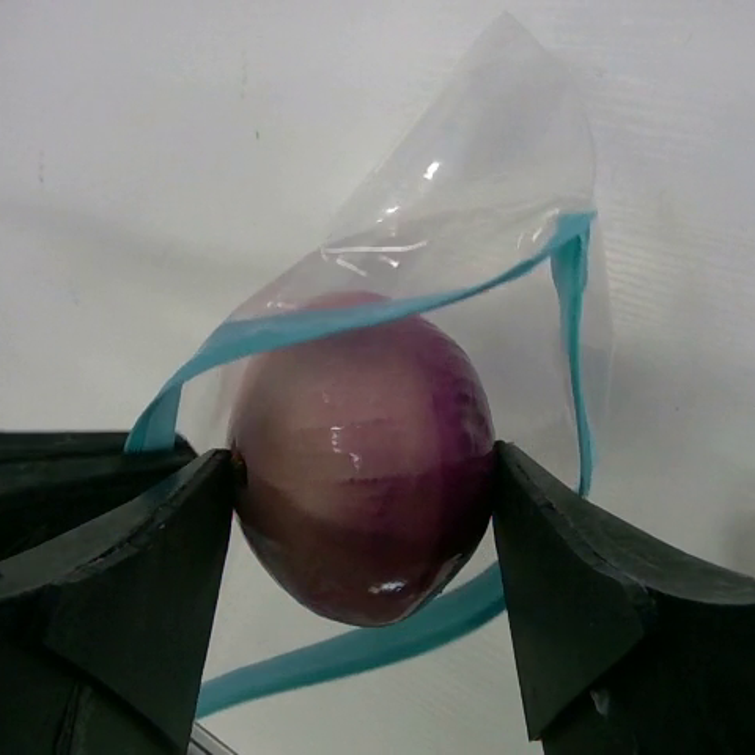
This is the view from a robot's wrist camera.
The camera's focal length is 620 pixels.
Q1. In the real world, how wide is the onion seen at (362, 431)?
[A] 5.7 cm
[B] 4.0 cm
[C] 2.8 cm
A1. A

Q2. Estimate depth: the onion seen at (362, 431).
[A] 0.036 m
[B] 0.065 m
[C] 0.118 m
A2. C

